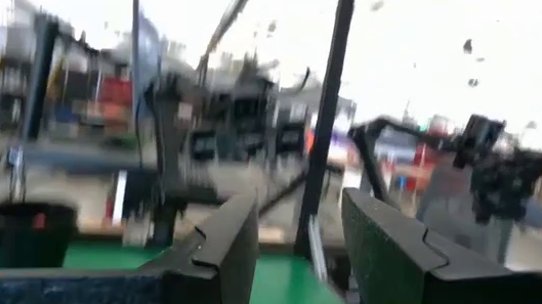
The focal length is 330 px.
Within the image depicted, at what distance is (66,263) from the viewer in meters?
0.644

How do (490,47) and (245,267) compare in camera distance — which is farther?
(490,47)

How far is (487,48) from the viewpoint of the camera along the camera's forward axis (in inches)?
153.15

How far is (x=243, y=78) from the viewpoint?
575mm

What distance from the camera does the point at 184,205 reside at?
0.767m

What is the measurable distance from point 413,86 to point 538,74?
1390 millimetres

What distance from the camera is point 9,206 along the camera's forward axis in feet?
1.950

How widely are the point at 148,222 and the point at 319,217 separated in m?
0.442

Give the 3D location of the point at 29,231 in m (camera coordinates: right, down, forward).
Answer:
(-0.385, 0.127, 0.525)

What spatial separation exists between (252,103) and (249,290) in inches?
18.01

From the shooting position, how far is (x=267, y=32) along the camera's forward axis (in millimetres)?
4102

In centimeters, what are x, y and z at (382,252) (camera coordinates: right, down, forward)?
(2.6, 2.3, 7.7)

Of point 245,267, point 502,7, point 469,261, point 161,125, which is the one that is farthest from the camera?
point 502,7

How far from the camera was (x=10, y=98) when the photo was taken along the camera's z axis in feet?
14.146

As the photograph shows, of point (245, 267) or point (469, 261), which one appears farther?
point (245, 267)

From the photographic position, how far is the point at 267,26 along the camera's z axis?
408.1 cm

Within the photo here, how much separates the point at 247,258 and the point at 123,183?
1.099 metres

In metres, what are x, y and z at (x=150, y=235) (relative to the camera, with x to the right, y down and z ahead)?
(-0.286, 0.198, 0.787)

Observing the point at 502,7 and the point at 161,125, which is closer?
the point at 161,125

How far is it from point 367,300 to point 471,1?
15.490ft

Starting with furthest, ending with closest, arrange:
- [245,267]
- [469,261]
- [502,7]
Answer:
[502,7] → [245,267] → [469,261]

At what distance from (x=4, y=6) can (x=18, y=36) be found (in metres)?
0.388

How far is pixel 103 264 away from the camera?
2.180 ft
